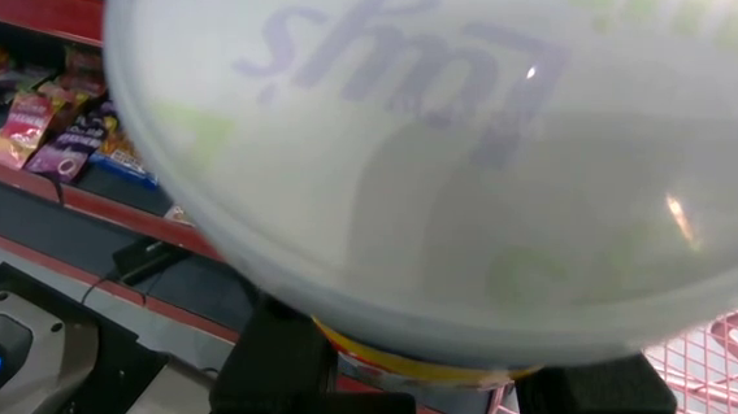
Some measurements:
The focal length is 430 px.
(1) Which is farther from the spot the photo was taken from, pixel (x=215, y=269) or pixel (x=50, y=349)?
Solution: pixel (x=215, y=269)
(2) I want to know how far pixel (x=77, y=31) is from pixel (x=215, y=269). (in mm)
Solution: 839
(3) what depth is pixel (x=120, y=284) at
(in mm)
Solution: 1116
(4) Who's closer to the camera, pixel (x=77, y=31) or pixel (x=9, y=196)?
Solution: pixel (x=77, y=31)
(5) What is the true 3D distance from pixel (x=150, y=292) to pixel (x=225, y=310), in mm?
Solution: 216
